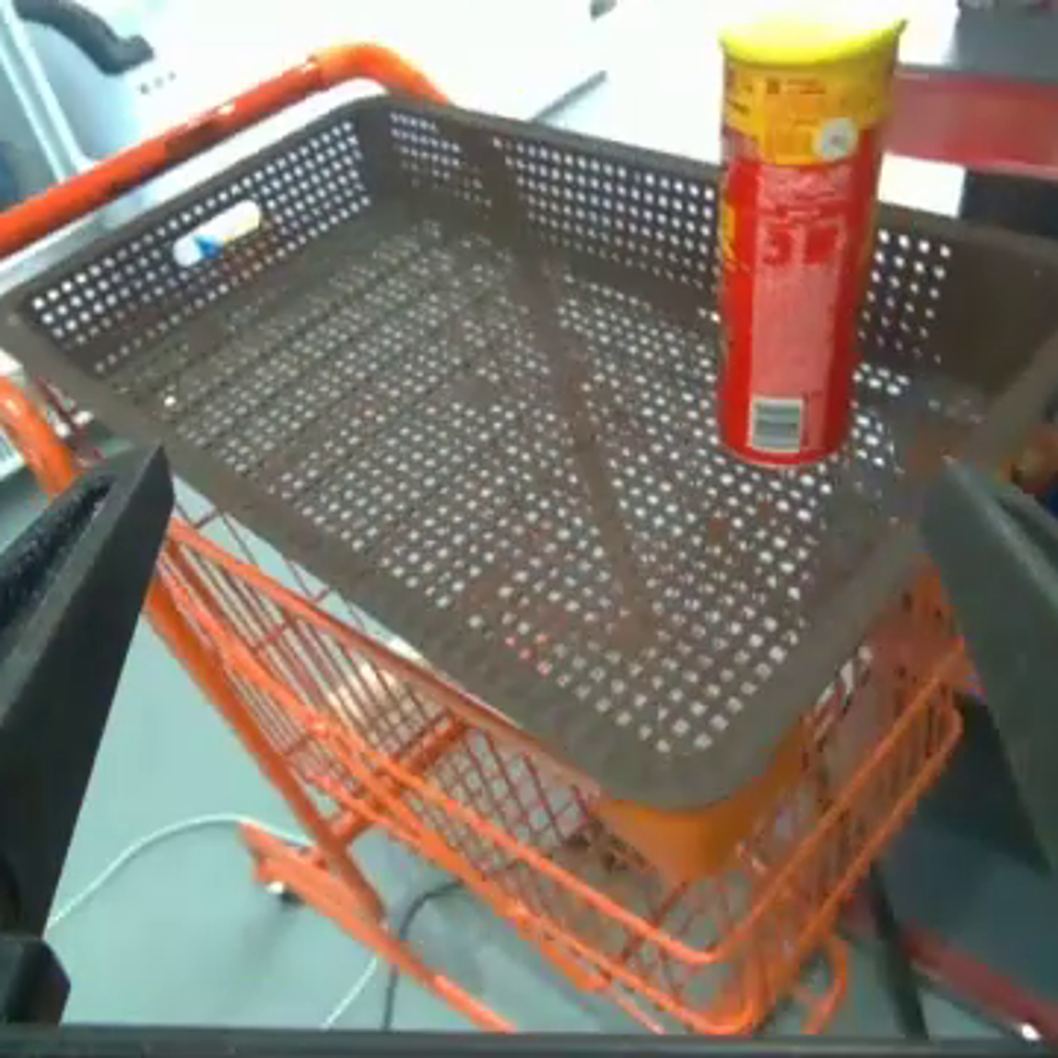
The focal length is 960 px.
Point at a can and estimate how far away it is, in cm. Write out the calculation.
Position in the image: (797, 239)
Edge pixels: (720, 243), (870, 246)
Apparent size = sqrt((870 - 720)^2 + (246 - 243)^2) = 150 px
True size: about 6.0 cm
Depth = focal length * true size / apparent size = 960 * 6.0 / 150 = 38.4 cm
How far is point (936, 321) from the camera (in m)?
0.496
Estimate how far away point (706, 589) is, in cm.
45.5
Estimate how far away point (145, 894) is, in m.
1.165
